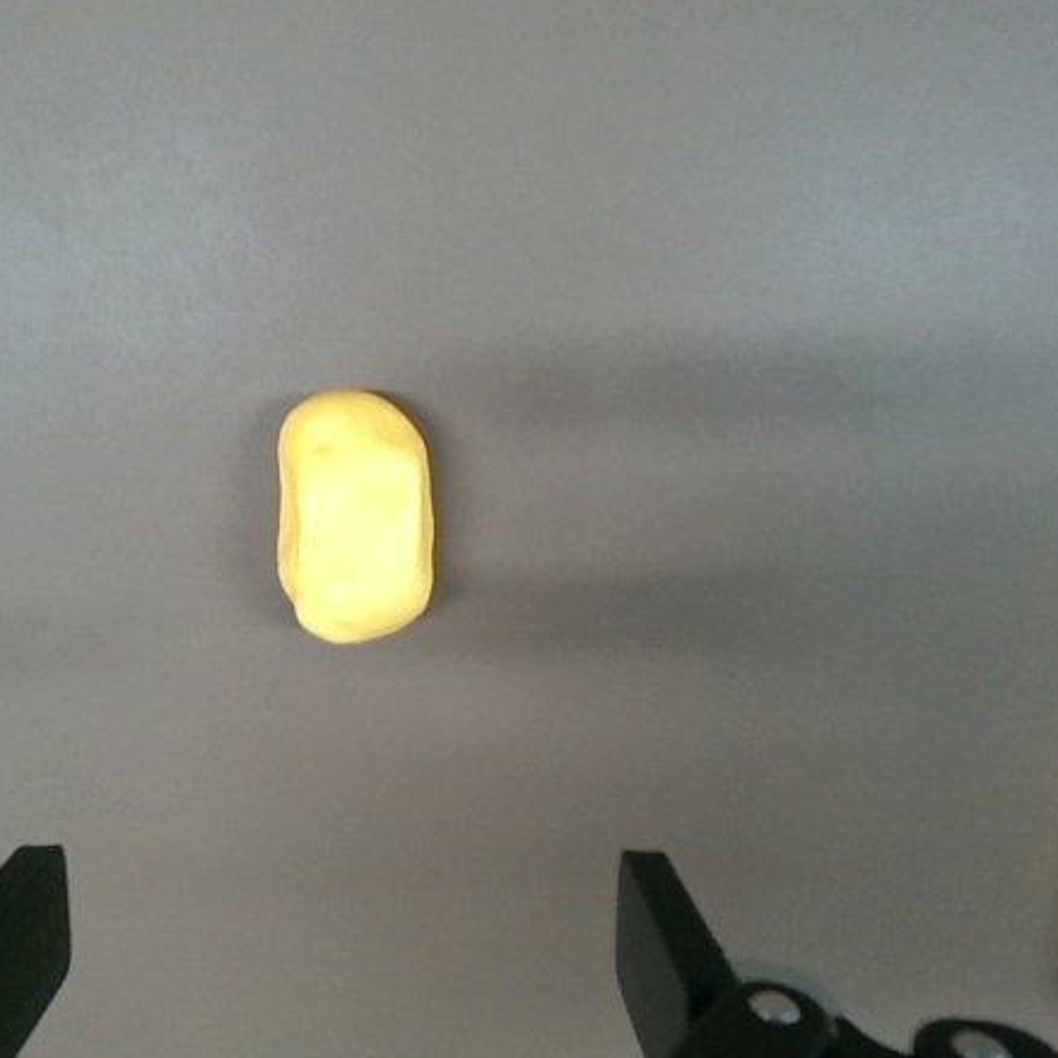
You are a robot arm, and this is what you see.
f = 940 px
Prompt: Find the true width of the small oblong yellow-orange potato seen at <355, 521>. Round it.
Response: 5 cm

